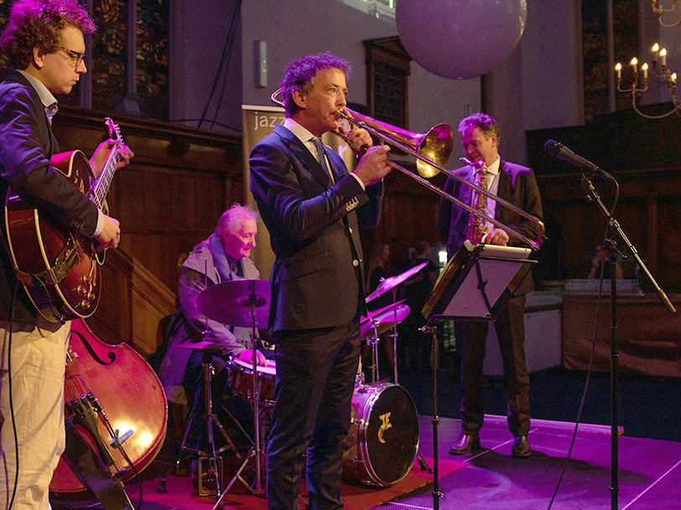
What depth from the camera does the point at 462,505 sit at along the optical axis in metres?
3.82

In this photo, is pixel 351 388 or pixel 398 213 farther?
pixel 398 213

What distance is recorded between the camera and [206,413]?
4.18m

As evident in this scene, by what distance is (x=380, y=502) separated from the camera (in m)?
3.88

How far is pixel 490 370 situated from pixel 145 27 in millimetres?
5466

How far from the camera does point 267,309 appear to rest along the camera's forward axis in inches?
158

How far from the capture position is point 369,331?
4226 mm

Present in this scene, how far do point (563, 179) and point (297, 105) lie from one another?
39.5 ft

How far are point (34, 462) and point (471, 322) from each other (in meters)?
2.88

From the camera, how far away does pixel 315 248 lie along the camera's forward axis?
2888 mm

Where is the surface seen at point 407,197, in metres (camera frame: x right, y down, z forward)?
(0.97, -0.84, 12.20)

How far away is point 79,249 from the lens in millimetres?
2447

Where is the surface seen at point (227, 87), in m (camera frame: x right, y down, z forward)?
(-1.28, -1.91, 9.55)

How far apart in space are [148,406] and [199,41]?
674 cm

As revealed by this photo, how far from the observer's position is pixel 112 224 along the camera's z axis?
2.47 metres

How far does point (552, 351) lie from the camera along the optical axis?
9.72 meters

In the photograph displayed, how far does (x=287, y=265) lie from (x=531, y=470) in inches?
88.6

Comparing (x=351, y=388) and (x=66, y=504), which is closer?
(x=351, y=388)

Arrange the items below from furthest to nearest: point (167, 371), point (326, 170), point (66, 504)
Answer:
point (167, 371), point (66, 504), point (326, 170)

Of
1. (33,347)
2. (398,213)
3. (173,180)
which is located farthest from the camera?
(398,213)

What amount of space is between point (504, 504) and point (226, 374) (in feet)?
5.08

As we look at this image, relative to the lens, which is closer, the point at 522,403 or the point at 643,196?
the point at 522,403

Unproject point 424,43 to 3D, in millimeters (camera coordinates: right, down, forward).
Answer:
(623, -1562, 6238)
